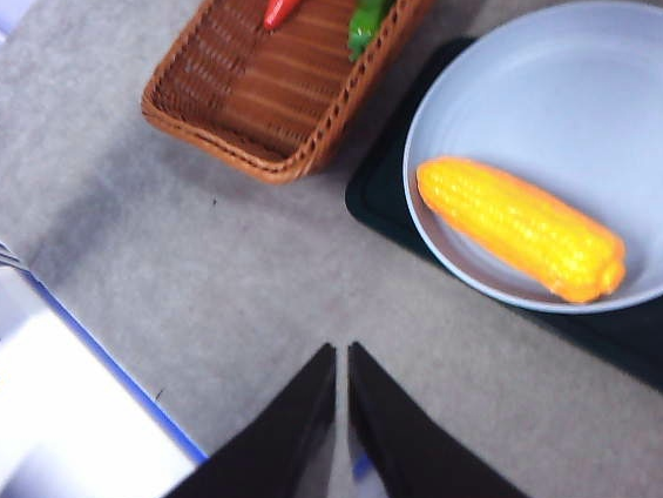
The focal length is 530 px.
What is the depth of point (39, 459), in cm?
42.1
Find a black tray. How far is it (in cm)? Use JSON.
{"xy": [654, 338], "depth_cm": 28.1}
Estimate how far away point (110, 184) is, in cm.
51.2
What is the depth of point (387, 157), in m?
0.390
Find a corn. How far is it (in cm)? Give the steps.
Location: (519, 221)
Endpoints: (420, 164), (618, 283)
Size in the image = sqrt((618 - 420)**2 + (283 - 164)**2) = 231 px
Physical size ~ 13.3 cm
Depth = focal length * physical size / size in the image = 530 * 13.3 / 231 = 30.5 cm
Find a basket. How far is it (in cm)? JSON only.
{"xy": [265, 100], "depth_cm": 45.5}
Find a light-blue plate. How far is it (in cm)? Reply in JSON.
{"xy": [579, 96], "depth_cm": 34.3}
